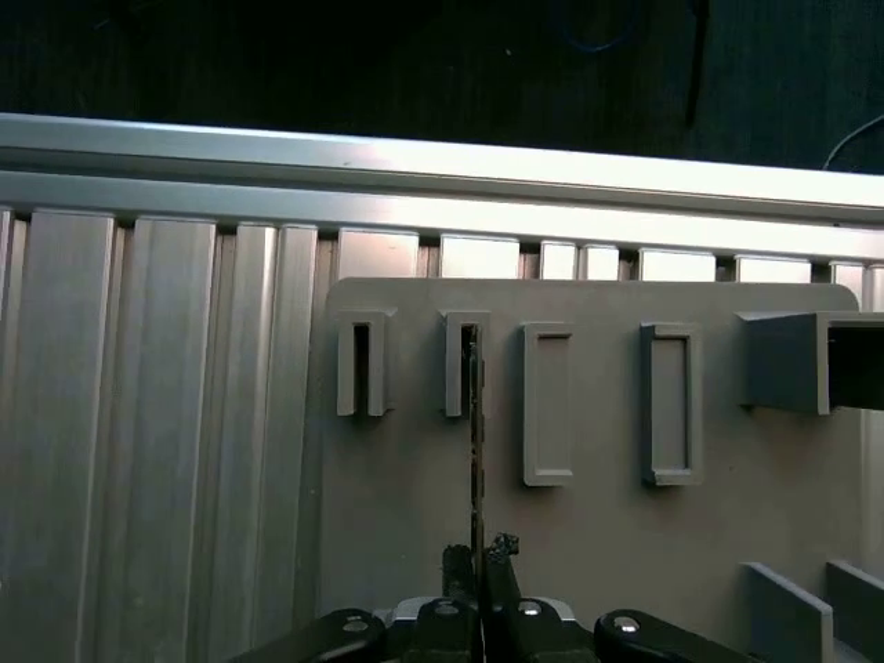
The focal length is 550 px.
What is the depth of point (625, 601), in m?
0.206
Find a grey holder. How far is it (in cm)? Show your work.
Location: (811, 362)
Opposite edges: (812, 312), (812, 413)
Size in pixels = 413 - 312 = 101 px
Actual size: about 3.2 cm
Depth = focal length * actual size / size in pixels = 550 * 3.2 / 101 = 17.4 cm
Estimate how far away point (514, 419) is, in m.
0.206
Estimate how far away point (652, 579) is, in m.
0.206
